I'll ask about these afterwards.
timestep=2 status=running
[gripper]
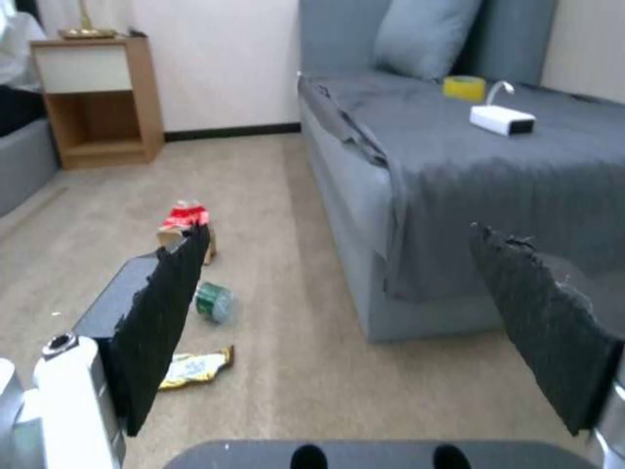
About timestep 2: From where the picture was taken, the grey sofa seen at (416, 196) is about 505 millimeters away.
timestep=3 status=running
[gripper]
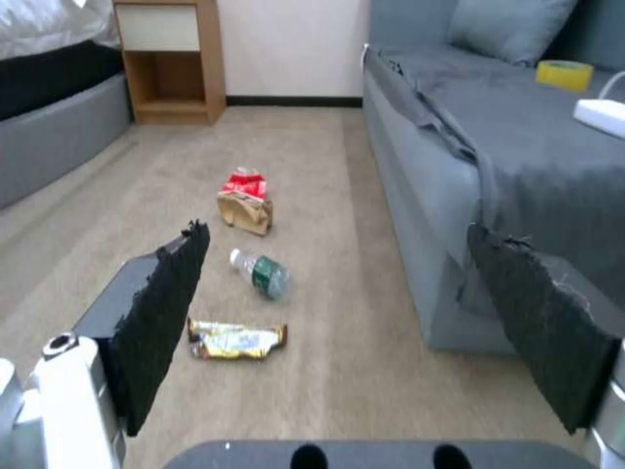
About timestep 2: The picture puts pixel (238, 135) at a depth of 1939 millimeters.
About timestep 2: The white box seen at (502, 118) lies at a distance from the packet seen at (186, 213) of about 941 millimeters.
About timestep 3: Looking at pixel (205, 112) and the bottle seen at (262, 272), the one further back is pixel (205, 112).
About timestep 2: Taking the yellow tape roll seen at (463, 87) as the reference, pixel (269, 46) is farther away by 865 millimeters.
